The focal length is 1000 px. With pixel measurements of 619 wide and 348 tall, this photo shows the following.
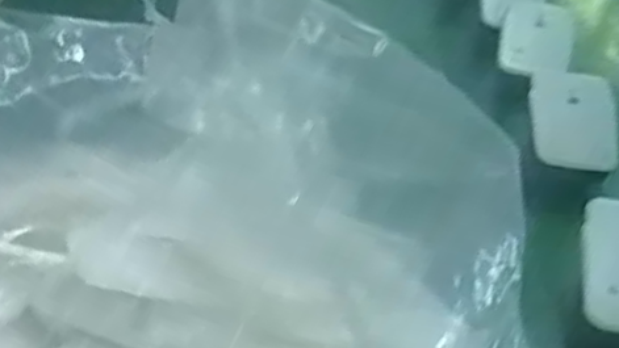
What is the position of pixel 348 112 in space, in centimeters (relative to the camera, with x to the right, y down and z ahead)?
(1.3, -2.1, 33.8)

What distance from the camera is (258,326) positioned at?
33.6cm

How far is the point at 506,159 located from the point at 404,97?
0.143 ft

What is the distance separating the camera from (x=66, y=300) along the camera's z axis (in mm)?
337

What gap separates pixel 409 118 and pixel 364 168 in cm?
3.7

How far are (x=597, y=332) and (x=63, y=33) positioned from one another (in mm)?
240

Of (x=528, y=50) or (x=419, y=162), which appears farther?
(x=528, y=50)

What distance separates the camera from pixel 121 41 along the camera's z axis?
31.5 centimetres

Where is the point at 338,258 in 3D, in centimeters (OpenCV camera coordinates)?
(1.1, 3.1, 37.3)

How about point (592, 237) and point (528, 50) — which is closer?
point (592, 237)

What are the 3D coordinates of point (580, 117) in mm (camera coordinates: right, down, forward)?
(143, -30, 543)

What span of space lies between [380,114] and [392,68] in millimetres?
34

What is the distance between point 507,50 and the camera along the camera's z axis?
0.613 meters

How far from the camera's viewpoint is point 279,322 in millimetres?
337

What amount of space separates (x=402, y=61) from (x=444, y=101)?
0.077 feet

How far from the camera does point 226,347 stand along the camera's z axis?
0.332 meters

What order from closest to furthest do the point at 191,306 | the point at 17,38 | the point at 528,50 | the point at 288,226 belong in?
the point at 17,38 → the point at 191,306 → the point at 288,226 → the point at 528,50

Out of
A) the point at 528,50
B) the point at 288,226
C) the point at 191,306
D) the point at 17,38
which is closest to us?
the point at 17,38

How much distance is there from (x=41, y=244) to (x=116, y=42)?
0.079 metres

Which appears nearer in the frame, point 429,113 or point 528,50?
point 429,113

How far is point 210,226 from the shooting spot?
0.374 m

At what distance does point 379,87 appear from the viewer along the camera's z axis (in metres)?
0.317

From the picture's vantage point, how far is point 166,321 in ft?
1.098
